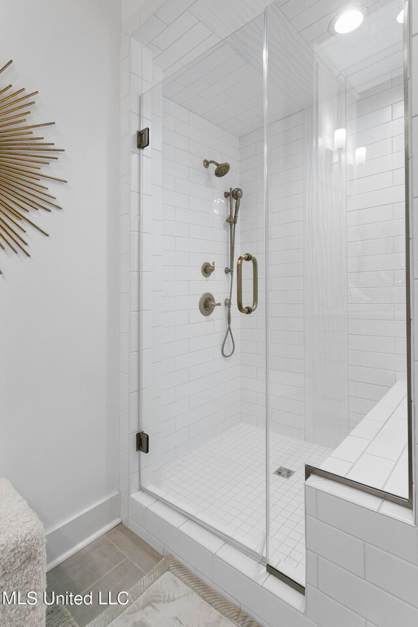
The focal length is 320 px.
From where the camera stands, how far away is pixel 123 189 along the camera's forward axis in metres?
1.60

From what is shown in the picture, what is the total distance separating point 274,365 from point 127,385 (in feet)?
2.58

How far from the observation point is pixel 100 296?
1.54 meters

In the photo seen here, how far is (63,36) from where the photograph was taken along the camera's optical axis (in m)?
1.36

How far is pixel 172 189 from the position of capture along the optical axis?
67.0 inches

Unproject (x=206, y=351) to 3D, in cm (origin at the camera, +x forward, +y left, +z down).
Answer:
(175, 1, 21)

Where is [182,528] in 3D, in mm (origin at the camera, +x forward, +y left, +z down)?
(1343, 112, 909)

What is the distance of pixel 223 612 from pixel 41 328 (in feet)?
4.15

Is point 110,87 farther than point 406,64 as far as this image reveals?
Yes

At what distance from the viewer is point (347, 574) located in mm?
872

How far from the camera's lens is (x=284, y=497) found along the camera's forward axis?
119 cm

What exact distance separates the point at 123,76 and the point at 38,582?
82.0 inches

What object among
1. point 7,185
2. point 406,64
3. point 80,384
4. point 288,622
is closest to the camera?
point 406,64

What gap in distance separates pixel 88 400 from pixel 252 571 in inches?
37.7

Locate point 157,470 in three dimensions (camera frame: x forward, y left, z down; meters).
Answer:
(1.68, 0.27, 0.83)

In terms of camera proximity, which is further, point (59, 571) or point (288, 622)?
point (59, 571)

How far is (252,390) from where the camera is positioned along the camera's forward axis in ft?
4.81

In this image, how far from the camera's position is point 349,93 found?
992mm

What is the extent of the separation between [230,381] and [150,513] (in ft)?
2.33

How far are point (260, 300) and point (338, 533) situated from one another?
2.63ft

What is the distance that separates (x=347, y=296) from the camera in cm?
102

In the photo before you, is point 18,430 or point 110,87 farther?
point 110,87

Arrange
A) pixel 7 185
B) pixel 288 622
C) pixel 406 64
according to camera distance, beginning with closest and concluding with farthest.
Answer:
1. pixel 406 64
2. pixel 288 622
3. pixel 7 185
